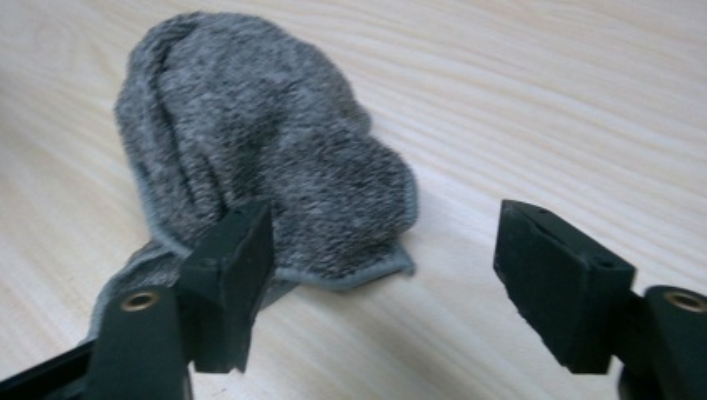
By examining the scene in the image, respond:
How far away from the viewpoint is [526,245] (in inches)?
3.40

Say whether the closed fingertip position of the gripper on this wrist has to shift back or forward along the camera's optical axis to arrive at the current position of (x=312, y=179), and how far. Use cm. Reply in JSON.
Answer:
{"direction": "forward", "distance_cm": 2.7}

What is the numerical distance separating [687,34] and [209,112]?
25.9 cm

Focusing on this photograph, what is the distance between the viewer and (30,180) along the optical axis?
0.192 meters

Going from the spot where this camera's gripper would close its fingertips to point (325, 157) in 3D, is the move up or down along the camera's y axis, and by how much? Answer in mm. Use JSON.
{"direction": "up", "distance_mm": 23}

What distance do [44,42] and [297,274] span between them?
0.260 meters

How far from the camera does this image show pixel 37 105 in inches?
8.65

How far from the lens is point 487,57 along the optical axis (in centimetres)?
20.8

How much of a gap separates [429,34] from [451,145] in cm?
8.6

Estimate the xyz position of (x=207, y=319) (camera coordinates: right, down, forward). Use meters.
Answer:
(-0.027, 0.022, 0.068)

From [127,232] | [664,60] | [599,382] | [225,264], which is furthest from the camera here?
[664,60]

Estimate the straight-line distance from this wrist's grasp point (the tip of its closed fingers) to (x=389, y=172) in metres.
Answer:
0.033

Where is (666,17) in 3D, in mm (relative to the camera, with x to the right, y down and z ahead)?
(184, -107, 212)

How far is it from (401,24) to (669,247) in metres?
0.183

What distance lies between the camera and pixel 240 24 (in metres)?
0.149

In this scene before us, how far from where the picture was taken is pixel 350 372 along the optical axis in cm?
13.5

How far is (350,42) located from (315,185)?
0.411 feet

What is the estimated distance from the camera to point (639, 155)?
0.169 metres

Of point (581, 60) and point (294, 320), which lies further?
point (581, 60)

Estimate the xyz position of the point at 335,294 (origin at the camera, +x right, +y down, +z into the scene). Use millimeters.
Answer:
(-7, 39, 150)

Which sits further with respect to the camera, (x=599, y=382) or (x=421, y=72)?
(x=421, y=72)

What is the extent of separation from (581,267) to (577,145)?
0.130 m

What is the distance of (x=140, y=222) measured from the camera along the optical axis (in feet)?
0.570

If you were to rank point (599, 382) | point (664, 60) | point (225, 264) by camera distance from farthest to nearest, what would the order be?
point (664, 60), point (599, 382), point (225, 264)

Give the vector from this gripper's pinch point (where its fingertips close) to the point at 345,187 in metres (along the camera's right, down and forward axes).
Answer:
(-0.011, -0.011, 0.028)

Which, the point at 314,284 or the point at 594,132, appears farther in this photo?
the point at 594,132

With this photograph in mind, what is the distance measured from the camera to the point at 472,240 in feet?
0.511
